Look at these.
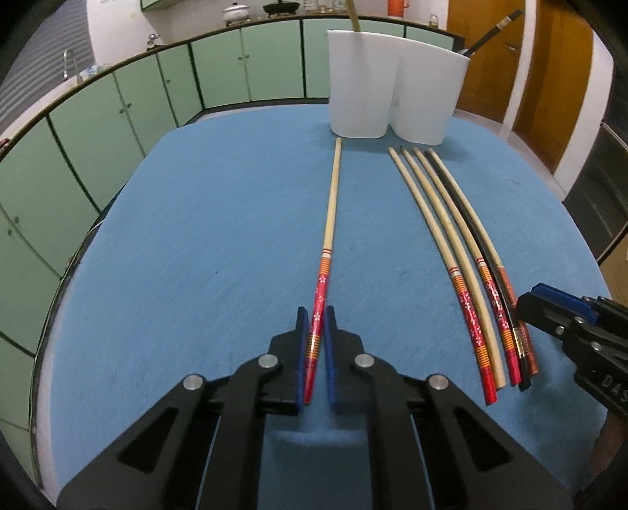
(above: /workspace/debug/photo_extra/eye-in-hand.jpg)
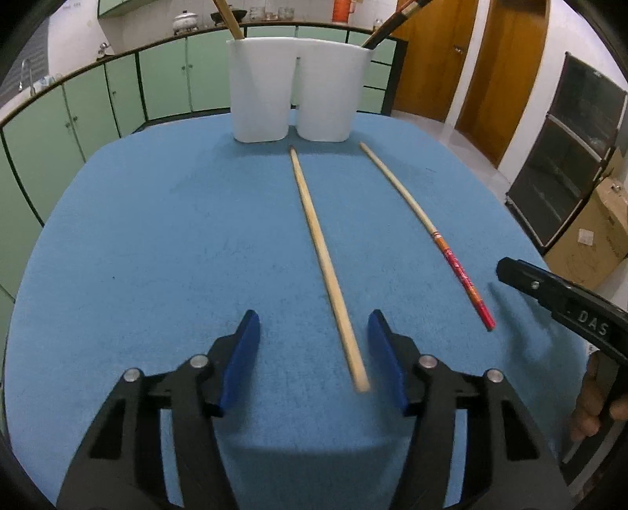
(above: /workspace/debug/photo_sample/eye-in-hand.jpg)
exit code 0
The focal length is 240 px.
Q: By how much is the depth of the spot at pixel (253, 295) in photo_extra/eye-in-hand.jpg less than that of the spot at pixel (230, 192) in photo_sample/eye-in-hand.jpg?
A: 4.9 centimetres
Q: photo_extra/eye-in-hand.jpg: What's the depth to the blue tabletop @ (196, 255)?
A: 15.5 centimetres
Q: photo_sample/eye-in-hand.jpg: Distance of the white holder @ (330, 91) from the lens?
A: 21.0 centimetres
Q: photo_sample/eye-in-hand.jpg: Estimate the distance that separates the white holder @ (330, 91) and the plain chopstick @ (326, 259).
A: 18.6 centimetres
